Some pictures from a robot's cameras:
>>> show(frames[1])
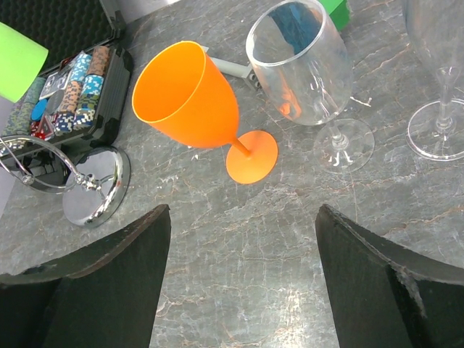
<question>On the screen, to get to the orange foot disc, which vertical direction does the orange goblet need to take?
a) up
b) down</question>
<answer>b)</answer>
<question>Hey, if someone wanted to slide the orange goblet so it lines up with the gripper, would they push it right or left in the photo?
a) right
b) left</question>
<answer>a)</answer>
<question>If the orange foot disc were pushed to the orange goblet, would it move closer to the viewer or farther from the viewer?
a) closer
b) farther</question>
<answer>a)</answer>
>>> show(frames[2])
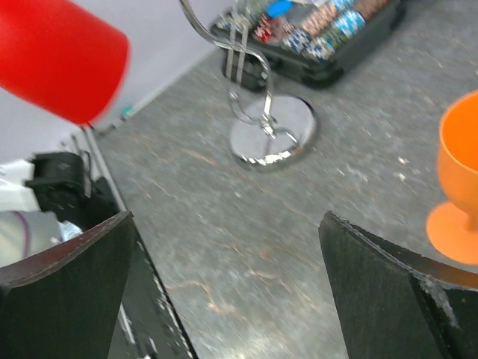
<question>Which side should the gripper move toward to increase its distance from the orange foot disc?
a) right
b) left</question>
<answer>b)</answer>
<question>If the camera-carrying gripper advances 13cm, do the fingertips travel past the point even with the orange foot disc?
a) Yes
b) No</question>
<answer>a)</answer>
